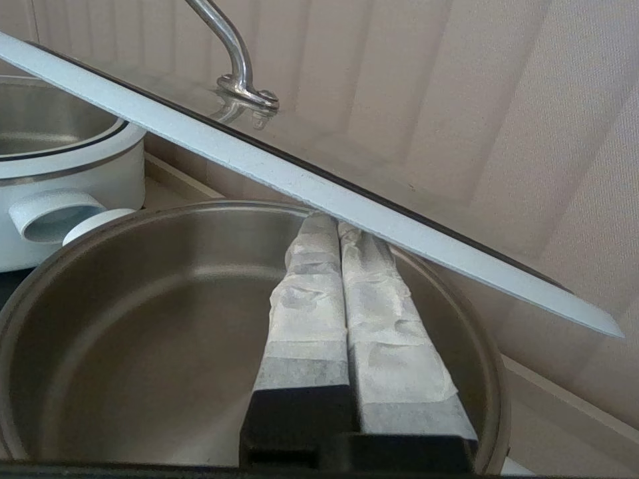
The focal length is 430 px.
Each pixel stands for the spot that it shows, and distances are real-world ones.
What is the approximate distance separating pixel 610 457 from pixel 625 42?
31.8cm

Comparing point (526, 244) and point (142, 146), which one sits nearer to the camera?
point (526, 244)

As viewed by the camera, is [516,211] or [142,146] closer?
[516,211]

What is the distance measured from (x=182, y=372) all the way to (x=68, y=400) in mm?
89

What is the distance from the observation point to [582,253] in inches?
14.48

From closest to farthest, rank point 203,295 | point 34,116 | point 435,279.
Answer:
1. point 435,279
2. point 203,295
3. point 34,116

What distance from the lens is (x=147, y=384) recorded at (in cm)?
33.4

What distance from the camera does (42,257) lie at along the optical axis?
435 millimetres

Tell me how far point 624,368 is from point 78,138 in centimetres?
68.0

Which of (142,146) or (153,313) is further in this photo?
(142,146)

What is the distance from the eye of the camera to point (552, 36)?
33.0cm

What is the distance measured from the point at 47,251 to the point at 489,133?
1.470 feet

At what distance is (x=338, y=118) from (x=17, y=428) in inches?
15.34

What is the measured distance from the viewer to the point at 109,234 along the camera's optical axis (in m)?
0.348

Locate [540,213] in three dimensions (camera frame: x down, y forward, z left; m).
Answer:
(-0.023, 0.378, -0.191)

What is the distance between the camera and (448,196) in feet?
1.395

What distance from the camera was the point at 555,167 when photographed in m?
0.359

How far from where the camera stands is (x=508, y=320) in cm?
43.4

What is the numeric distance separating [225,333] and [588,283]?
1.056 feet

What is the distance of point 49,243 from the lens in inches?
15.53

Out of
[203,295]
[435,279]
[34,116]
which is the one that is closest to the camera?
[435,279]

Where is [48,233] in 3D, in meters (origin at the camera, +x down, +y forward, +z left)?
(-0.006, 0.398, 0.259)

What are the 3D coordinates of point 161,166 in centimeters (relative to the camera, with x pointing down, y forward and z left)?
(-10.9, 63.0, 23.6)
